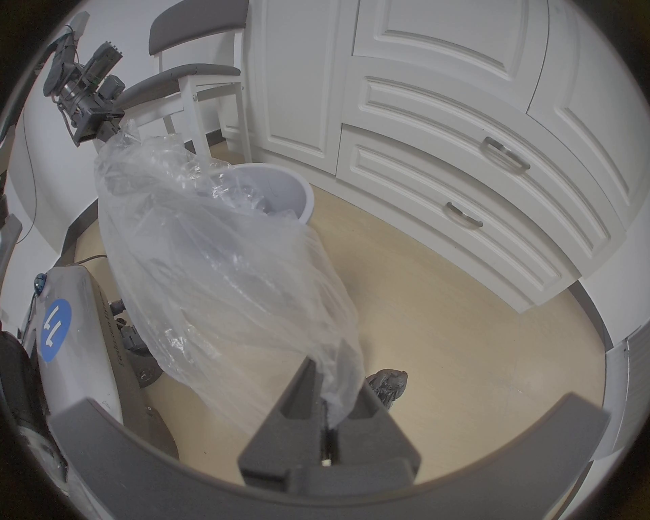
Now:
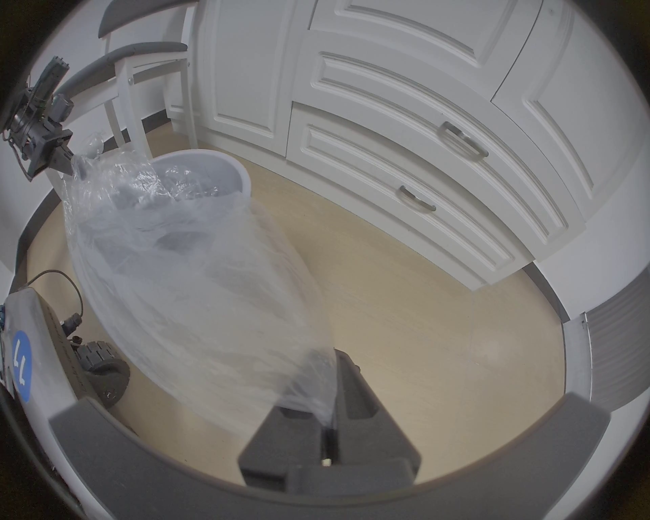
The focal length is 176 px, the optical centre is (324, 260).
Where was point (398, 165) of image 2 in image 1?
[444, 181]
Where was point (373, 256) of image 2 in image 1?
[419, 273]
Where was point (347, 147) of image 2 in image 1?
[394, 165]
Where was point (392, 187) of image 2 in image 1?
[439, 204]
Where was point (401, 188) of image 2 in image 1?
[448, 204]
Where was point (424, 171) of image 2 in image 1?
[470, 187]
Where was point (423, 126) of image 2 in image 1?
[466, 143]
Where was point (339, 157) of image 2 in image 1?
[387, 175]
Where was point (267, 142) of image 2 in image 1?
[318, 162]
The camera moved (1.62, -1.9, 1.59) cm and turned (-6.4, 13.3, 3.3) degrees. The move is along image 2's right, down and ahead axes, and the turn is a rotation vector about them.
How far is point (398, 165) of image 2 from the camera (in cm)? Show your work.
In image 1: (444, 181)
Lens distortion: too large to triangulate
Depth by eye ≈ 36.8 cm
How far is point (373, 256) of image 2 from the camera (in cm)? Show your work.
In image 1: (419, 273)
Lens distortion: too large to triangulate
Depth by eye ≈ 49.2 cm
